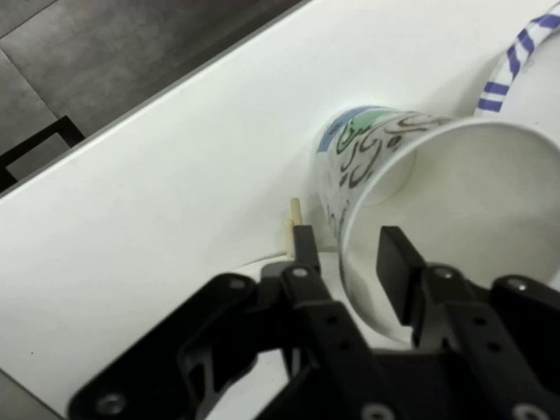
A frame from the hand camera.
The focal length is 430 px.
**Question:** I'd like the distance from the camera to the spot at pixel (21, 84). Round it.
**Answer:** Around 108 cm

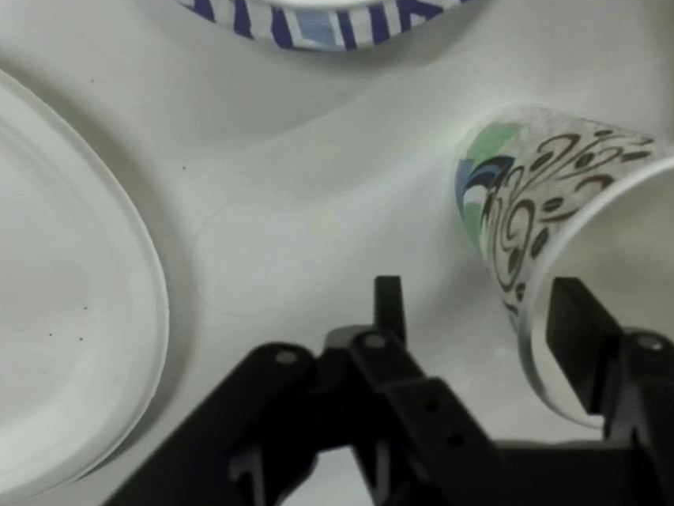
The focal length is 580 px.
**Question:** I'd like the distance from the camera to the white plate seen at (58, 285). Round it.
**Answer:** Around 25 cm

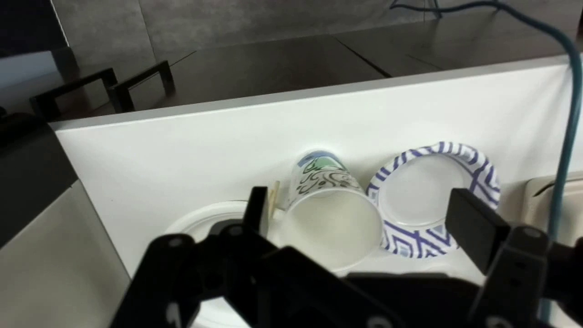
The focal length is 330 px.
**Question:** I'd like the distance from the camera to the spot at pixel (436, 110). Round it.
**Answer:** Around 35 cm

